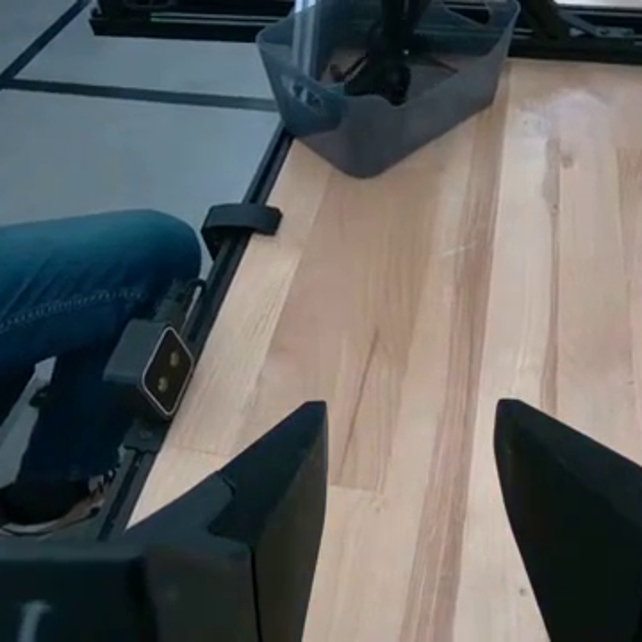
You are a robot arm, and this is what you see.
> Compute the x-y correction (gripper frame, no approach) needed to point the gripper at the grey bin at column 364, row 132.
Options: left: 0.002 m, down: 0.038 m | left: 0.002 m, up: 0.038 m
left: 0.002 m, up: 0.038 m
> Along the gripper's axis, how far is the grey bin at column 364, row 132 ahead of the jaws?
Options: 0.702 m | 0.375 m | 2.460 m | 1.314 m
0.375 m
